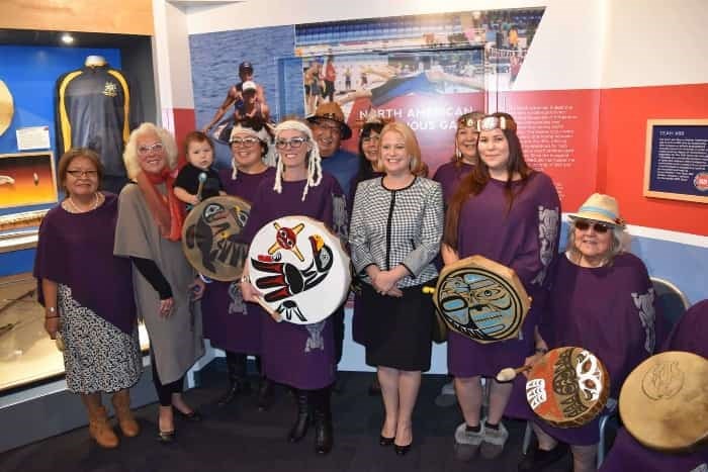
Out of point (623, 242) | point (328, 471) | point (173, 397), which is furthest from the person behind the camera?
point (173, 397)

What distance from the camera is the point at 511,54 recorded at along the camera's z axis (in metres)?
3.63

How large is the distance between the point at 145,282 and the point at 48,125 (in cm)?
142

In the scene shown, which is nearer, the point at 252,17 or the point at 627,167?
the point at 627,167

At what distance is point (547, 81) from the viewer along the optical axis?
11.9ft

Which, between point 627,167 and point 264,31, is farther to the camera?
point 264,31

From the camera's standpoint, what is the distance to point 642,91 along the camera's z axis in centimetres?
308

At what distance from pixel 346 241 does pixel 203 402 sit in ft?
5.41

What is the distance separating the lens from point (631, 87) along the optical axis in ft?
10.4

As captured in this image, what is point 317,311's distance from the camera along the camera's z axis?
2.74 m

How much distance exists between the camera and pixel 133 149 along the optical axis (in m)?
3.10

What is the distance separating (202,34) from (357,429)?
286cm

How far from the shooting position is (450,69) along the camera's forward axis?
3781mm

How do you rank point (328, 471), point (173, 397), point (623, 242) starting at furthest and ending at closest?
point (173, 397)
point (328, 471)
point (623, 242)

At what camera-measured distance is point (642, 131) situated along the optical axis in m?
3.11

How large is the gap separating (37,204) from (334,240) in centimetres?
224

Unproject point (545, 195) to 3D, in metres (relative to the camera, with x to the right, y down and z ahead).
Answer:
(0.86, -0.18, 2.61)

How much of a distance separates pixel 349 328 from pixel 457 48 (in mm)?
2097

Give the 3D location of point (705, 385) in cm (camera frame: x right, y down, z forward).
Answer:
(108, 46, 179)

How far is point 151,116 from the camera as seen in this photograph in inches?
153

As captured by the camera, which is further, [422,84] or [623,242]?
[422,84]

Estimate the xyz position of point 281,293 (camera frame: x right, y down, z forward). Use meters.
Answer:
(-0.34, 0.27, 2.78)

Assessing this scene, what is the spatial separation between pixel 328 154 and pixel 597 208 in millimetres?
1794
